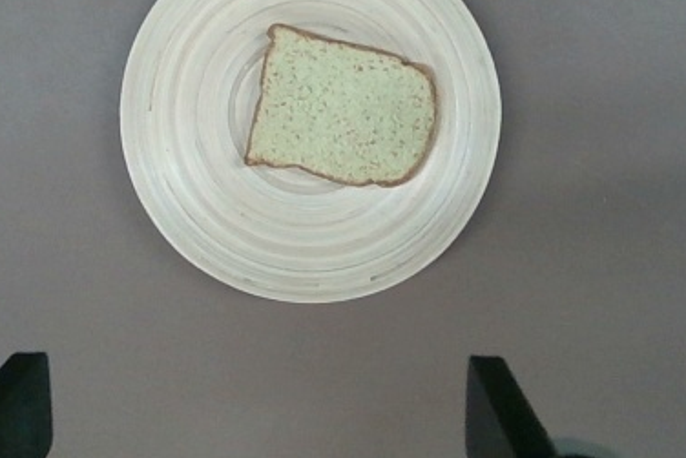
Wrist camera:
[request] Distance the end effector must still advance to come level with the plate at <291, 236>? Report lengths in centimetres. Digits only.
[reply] 42
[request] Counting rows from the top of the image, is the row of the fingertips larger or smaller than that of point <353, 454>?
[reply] smaller
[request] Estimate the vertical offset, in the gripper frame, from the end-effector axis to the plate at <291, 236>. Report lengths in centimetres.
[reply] 6 down
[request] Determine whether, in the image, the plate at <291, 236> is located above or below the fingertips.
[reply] above
